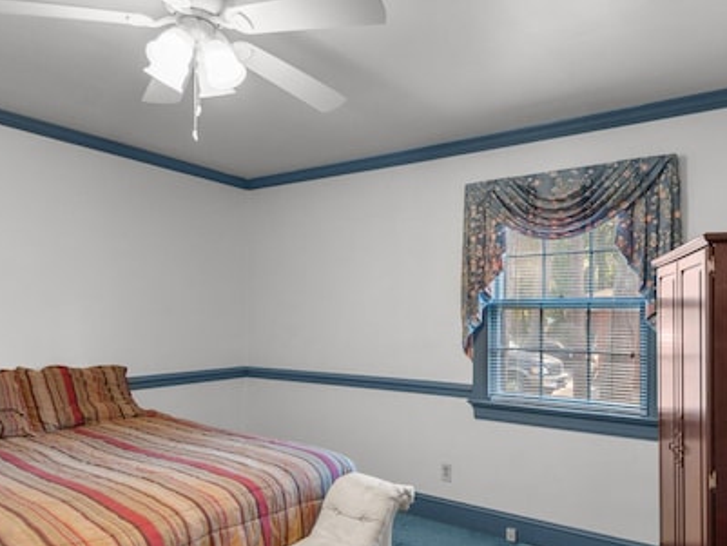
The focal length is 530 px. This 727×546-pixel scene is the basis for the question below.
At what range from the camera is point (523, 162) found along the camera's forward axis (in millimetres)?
3265

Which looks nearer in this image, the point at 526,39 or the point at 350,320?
the point at 526,39

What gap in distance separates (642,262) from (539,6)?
1.42 metres

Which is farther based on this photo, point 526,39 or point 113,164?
point 113,164

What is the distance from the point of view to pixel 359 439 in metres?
3.88

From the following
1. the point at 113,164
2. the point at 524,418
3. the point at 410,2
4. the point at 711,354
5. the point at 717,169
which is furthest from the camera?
the point at 113,164

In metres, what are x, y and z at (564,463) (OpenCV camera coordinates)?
(1.19, 1.12, 2.95)

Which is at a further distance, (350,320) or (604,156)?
(350,320)

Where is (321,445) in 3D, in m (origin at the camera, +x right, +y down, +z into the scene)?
(-0.31, 1.35, 4.08)

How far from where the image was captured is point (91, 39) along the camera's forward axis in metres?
2.45

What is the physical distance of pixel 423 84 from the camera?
2.72 m

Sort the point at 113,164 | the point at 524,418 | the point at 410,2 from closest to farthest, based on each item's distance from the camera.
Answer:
the point at 410,2, the point at 524,418, the point at 113,164

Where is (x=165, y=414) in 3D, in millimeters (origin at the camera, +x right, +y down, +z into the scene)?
(-1344, 986, 3719)

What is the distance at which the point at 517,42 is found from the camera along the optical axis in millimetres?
2269

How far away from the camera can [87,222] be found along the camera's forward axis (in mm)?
3726

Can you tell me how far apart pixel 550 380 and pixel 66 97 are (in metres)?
3.15

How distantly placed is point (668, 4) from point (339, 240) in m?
2.65

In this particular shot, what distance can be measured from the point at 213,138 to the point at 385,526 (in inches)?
107

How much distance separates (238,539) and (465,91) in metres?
2.32

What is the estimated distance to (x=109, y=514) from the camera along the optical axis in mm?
1822

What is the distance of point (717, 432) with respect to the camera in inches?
61.4

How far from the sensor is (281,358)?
174 inches

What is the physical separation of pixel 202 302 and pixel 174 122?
148 cm
